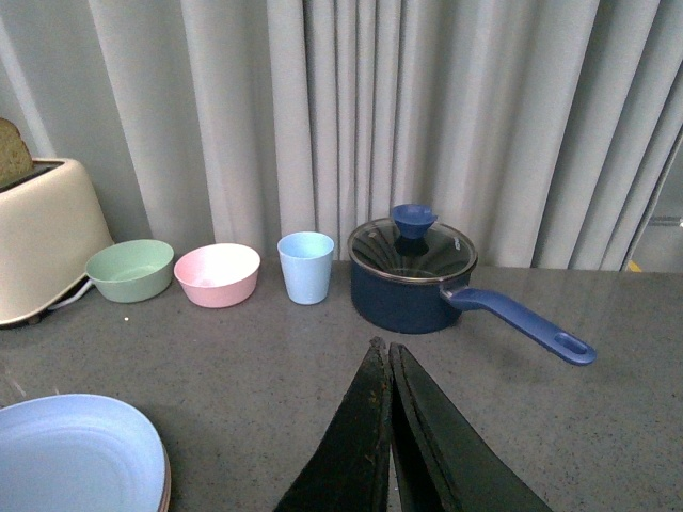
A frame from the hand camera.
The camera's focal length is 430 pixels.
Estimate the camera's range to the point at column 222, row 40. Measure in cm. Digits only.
53.1
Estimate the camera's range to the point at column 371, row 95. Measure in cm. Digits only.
55.3
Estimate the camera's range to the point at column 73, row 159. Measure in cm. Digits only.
62.4
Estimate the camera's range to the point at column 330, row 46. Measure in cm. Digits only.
52.0
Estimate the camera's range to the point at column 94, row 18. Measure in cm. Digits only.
51.3
